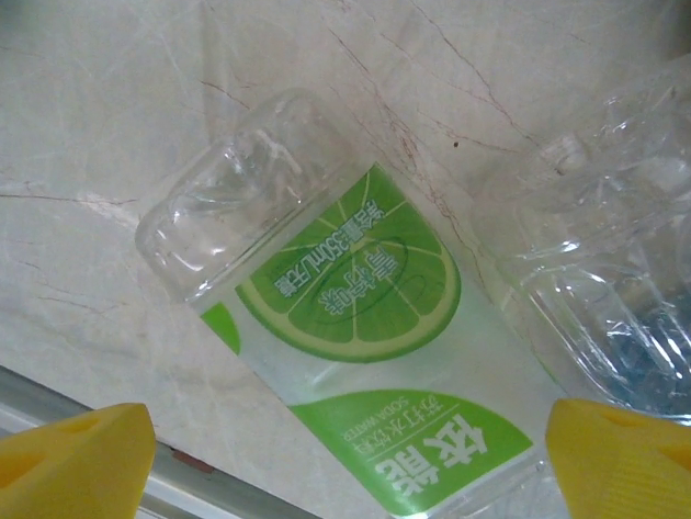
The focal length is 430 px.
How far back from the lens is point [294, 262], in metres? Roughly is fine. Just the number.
0.09
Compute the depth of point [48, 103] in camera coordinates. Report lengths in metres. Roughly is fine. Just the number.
0.14
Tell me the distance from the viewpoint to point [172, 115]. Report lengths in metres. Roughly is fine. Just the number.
0.14
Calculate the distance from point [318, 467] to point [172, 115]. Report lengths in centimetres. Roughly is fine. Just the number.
14
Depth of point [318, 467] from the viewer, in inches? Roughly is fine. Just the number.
7
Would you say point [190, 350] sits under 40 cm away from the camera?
Yes.
